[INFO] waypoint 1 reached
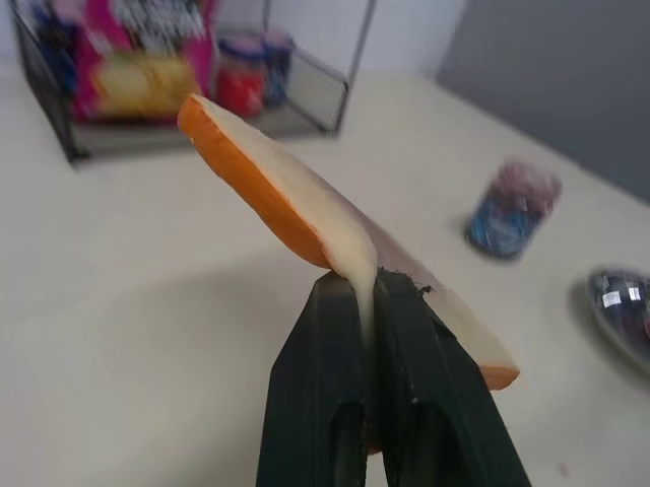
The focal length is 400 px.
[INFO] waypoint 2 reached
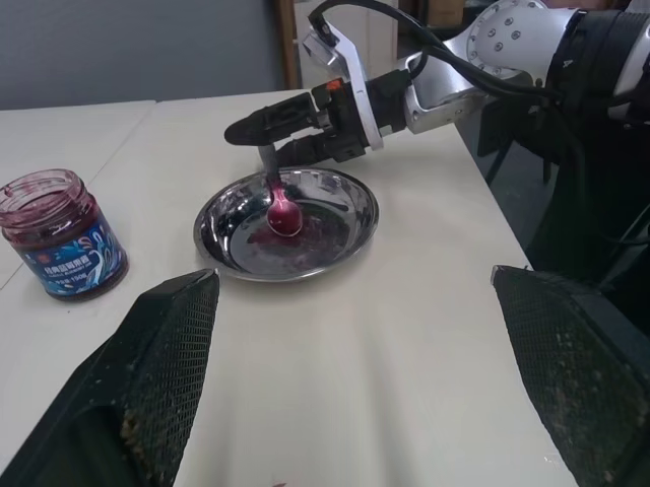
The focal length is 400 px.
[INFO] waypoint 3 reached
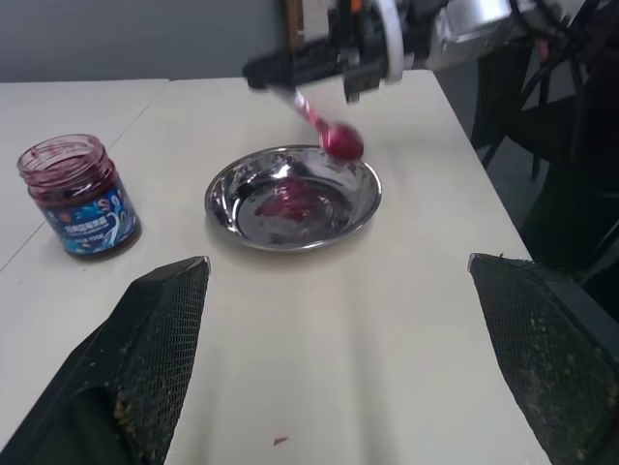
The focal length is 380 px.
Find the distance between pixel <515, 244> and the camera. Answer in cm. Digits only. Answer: 28.1
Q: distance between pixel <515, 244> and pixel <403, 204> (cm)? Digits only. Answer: 9.0
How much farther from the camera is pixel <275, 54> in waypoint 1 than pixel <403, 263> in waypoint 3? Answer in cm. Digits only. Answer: 20.4
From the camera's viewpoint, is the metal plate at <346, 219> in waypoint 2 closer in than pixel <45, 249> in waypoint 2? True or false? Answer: False.
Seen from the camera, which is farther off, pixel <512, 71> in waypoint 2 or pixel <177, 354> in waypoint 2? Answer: pixel <512, 71> in waypoint 2
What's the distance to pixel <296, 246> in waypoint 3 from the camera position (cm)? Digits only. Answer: 26.0
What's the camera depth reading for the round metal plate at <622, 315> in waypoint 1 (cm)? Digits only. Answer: 35.0
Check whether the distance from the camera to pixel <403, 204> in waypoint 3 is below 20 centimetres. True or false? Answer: False.
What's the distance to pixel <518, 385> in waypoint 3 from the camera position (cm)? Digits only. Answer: 7.9
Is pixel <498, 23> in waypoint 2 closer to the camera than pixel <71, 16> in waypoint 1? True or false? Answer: True.
